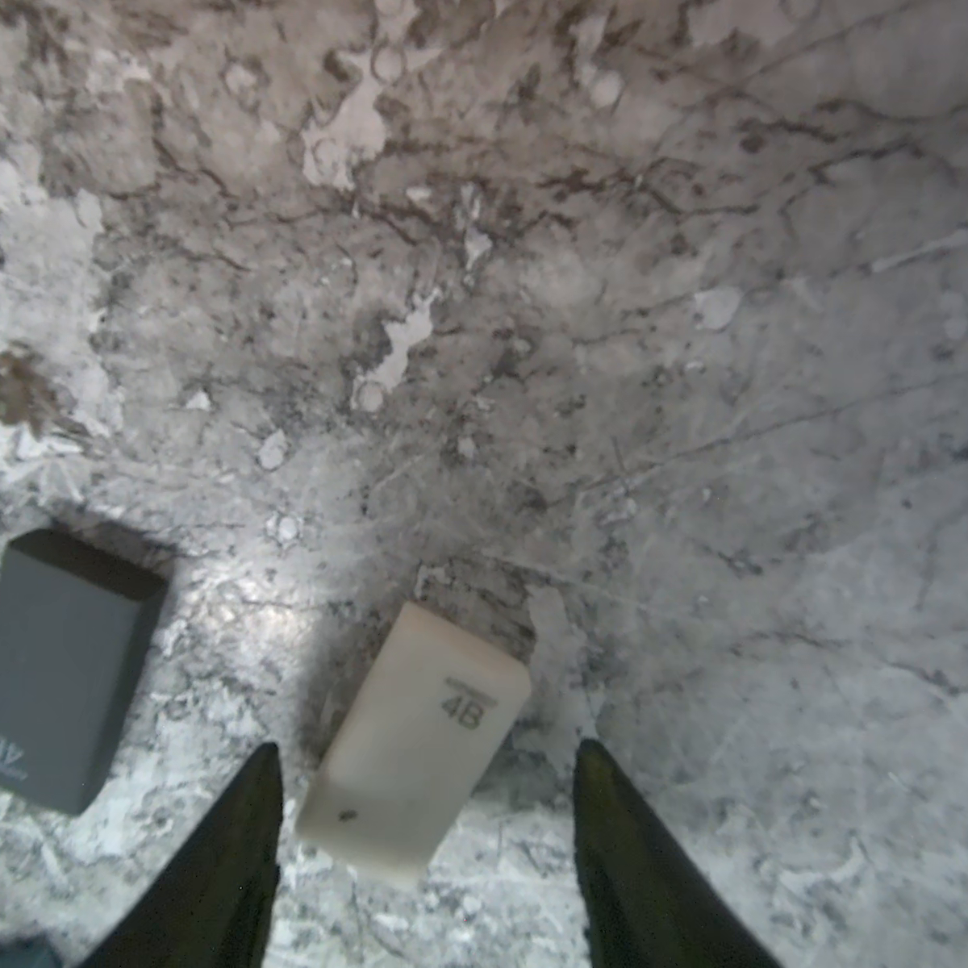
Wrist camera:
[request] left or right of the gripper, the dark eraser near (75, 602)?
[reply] Left
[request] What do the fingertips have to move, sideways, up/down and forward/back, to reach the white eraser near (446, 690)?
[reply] Right by 0.2 cm, up by 1.6 cm, forward by 0.4 cm
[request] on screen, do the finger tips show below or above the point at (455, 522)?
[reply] Below
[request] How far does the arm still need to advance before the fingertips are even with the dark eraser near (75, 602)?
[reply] 0.9 cm
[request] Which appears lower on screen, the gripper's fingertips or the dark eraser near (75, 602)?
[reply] The gripper's fingertips
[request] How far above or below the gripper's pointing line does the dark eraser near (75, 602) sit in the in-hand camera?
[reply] Up by 2.9 cm
